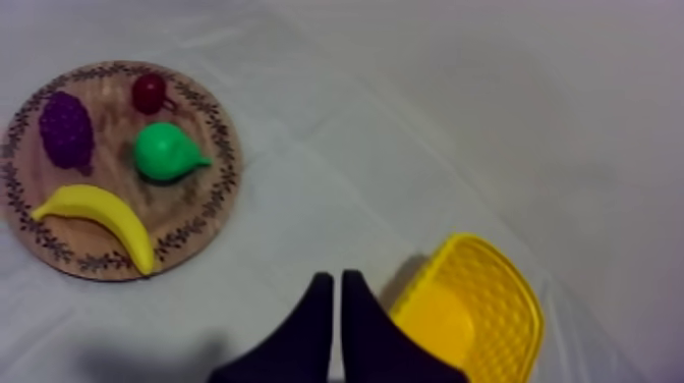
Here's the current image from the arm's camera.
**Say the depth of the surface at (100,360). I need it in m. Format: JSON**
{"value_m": 0.293}

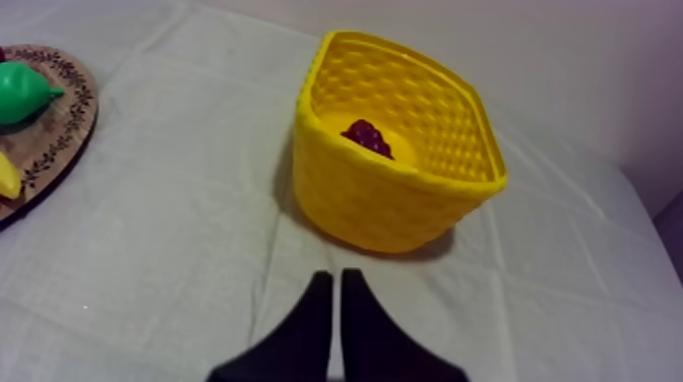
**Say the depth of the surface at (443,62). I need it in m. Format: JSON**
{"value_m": 0.635}

